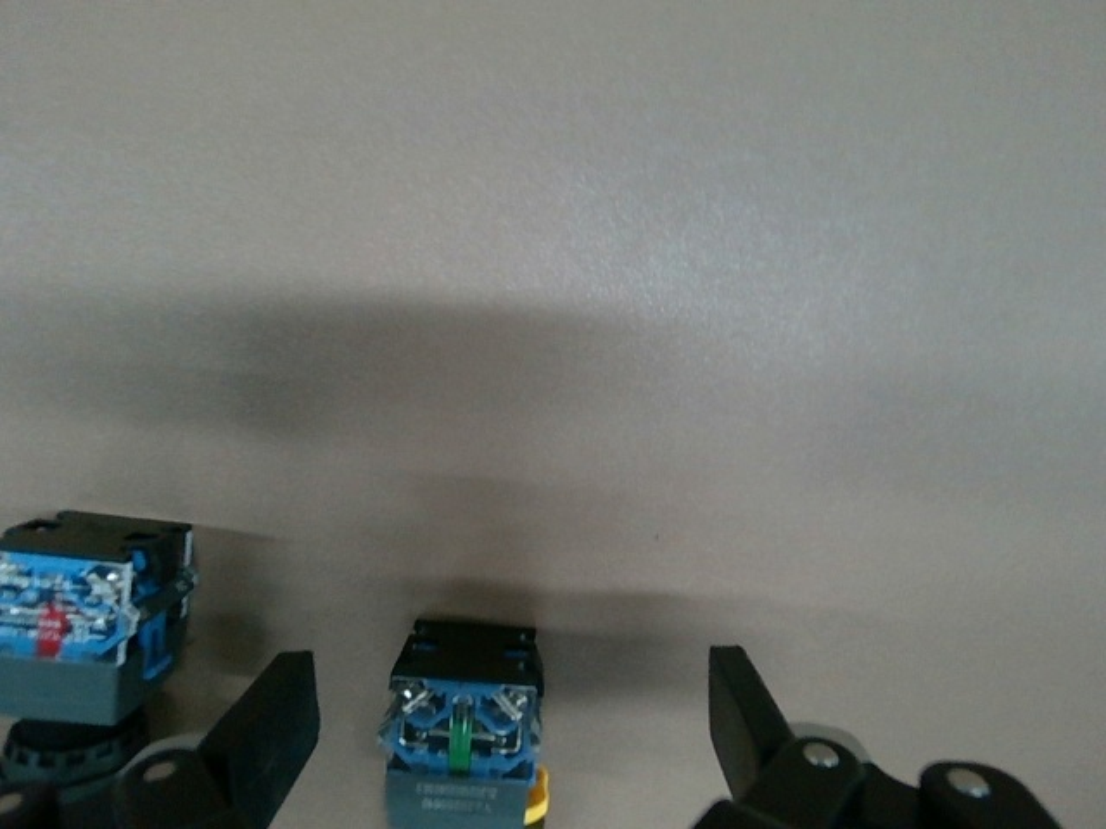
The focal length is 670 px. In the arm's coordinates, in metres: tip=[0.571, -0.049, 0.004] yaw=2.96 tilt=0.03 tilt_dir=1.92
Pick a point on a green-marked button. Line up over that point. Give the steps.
Green-marked button: at (458, 733)
Spot straight below the gripper: (512, 660)
Gap right in the picture ≈ -0.012 m
Gap up in the picture ≈ -0.011 m
Picture right, in the arm's axes = (cos(yaw), sin(yaw)) = (cos(2.96), sin(2.96)) = (-0.984, 0.181)
Picture up, in the arm's axes = (-sin(yaw), cos(yaw)) = (-0.181, -0.984)
Move = gap right × picture right + gap up × picture up = -0.012 × (-0.984, 0.181) + (-0.011) × (-0.181, -0.984) = (0.014, 0.009) m
Goal = tip + move = (0.571, -0.049) + (0.014, 0.009) = (0.585, -0.040) m
Distance to move = √(0.014² + 0.009²) = 0.017 m
Lined up to begin with (within 0.02 m)? 0.017 < 0.02, so yes
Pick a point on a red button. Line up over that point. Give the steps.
Red button: at (76, 613)
Spot straight below the gripper: (512, 660)
Gap right in the picture ≈ -0.095 m
Gap up in the picture ≈ 0.020 m
Picture right, in the arm's axes = (cos(yaw), sin(yaw)) = (cos(2.96), sin(2.96)) = (-0.984, 0.181)
Picture up, in the arm's axes = (-sin(yaw), cos(yaw)) = (-0.181, -0.984)
Move = gap right × picture right + gap up × picture up = -0.095 × (-0.984, 0.181) + 0.020 × (-0.181, -0.984) = (0.090, -0.037) m
Goal = tip + move = (0.571, -0.049) + (0.090, -0.037) = (0.661, -0.086) m
Distance to move = √(0.090² + (-0.037)²) = 0.097 m
Lined up to begin with (within 0.02 m)? 0.097 ≥ 0.02, so no
